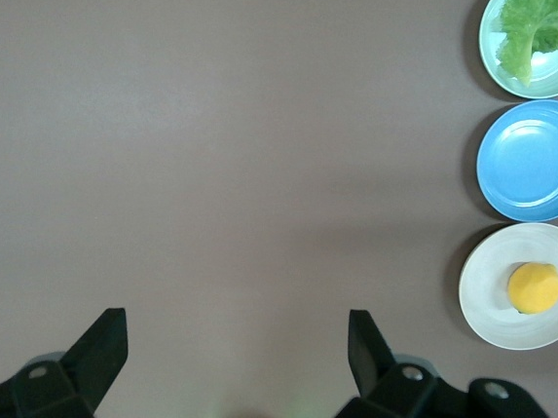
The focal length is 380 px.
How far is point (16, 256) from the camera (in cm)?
65.3
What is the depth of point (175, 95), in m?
0.61
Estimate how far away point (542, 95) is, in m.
0.59
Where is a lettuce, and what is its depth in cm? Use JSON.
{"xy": [530, 12], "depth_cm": 58.0}
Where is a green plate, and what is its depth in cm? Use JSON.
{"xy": [552, 74], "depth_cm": 60.1}
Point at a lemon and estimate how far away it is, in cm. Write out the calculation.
Position in the image: (534, 286)
Edges: (535, 262), (535, 313)
Apparent size = 313 − 262 = 51 px
True size ≈ 8.2 cm
Distance = focal length × true size ÷ apparent size = 380 × 8.2 ÷ 51 = 61.1 cm
